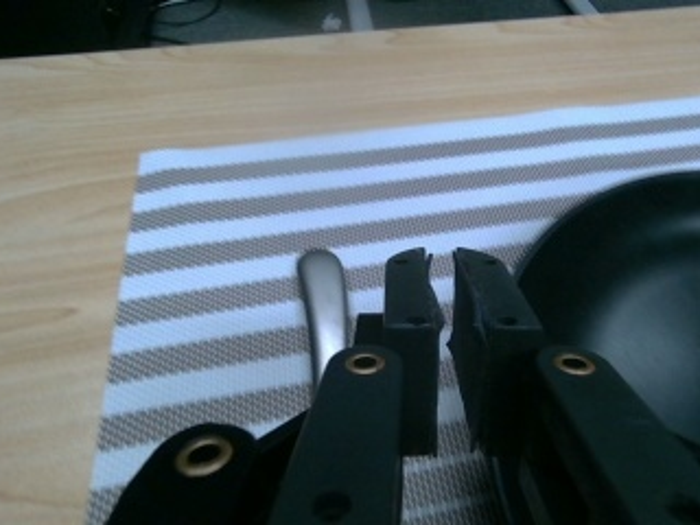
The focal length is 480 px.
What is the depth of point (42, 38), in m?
1.084
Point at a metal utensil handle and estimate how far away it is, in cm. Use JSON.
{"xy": [320, 274], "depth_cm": 18.3}
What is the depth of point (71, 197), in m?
0.209
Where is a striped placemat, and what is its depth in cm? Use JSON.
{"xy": [440, 187], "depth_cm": 21.9}
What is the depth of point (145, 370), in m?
0.165
